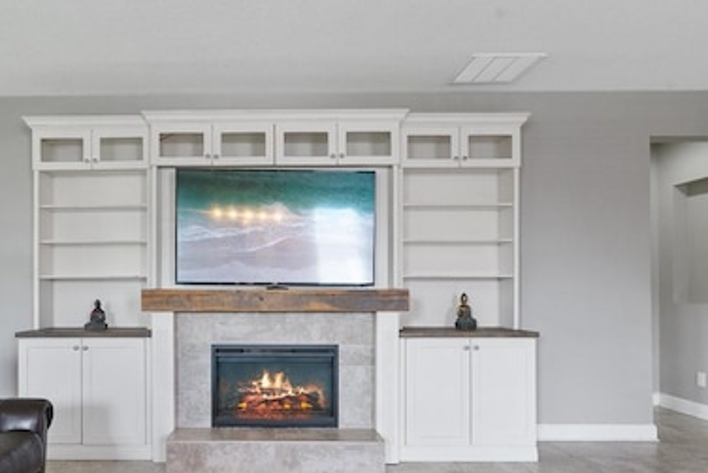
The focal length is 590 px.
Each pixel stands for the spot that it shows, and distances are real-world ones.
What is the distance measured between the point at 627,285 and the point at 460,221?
1.41 m

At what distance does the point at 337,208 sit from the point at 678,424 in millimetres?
3640

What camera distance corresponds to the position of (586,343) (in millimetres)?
5014

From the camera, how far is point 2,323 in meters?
4.33

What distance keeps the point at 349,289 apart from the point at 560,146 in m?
2.12

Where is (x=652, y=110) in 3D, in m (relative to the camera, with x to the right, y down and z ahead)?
(2.30, -0.97, 5.25)

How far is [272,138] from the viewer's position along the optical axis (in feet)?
14.7

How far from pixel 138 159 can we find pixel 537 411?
12.3 feet

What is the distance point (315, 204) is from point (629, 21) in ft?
7.28

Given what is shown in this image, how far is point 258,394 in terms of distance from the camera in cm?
420

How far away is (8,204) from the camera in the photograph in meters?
4.43

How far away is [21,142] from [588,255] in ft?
15.2

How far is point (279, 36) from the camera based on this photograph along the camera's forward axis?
376 cm

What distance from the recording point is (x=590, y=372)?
4987 mm

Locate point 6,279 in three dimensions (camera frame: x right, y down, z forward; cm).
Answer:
(-280, 34, 437)

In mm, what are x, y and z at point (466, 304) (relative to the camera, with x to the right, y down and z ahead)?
(813, 522, 4619)

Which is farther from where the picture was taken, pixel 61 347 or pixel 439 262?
pixel 439 262

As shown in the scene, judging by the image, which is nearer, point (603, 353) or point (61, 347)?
point (61, 347)

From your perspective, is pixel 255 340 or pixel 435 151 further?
pixel 435 151

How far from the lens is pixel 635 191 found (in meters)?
5.18

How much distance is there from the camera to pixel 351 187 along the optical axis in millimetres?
4597
